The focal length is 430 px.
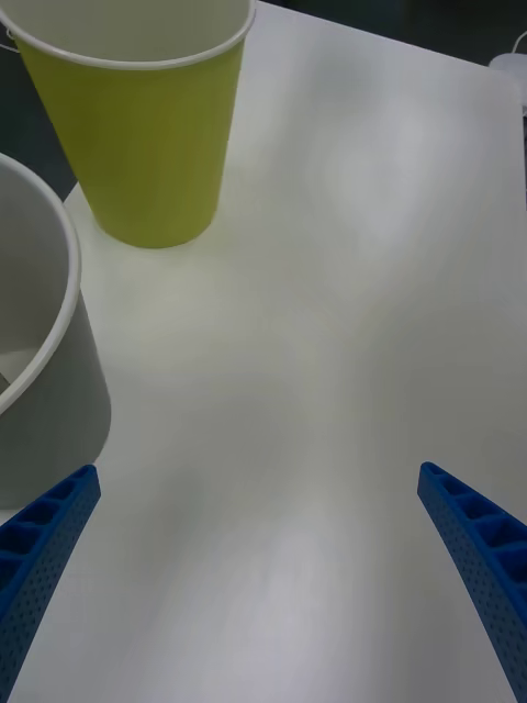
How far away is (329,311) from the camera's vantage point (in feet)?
1.65

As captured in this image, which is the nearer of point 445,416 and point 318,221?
point 445,416

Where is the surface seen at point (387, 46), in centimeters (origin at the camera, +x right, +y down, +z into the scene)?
(22.8, -56.1, 78.0)

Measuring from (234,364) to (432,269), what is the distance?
0.947 feet

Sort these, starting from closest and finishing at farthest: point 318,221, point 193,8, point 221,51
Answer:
point 221,51, point 193,8, point 318,221

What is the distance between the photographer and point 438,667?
1.165 ft

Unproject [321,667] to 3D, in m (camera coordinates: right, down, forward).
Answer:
(0.048, 0.254, 0.346)

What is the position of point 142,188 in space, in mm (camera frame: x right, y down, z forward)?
(-118, -163, 423)

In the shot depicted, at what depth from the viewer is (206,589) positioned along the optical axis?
0.36 meters

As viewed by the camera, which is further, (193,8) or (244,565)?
(193,8)

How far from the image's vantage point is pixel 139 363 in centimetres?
44.8

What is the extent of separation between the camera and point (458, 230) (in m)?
0.59

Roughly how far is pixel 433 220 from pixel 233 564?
50.0 cm

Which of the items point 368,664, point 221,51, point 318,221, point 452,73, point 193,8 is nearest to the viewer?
point 221,51

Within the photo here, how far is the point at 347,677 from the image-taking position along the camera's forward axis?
1.131ft

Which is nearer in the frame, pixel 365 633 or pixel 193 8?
pixel 365 633

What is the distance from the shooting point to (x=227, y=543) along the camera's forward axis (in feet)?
1.25

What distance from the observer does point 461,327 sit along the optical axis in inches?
20.25

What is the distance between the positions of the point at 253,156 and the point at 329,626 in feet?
1.87

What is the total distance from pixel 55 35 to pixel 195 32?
0.13 metres

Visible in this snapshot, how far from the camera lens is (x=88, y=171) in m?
0.42

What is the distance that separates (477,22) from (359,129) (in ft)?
8.75

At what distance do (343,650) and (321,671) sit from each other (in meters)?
0.02
